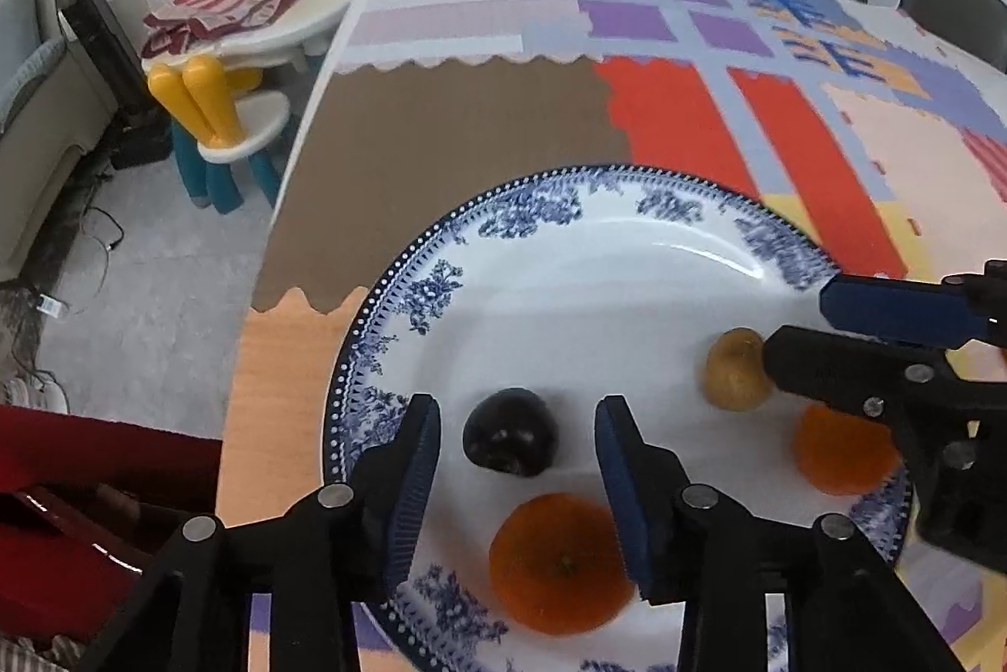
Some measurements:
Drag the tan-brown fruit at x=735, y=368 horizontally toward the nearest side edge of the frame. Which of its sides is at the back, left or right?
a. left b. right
a. left

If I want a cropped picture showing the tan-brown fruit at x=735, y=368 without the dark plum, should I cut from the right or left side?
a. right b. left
b. left

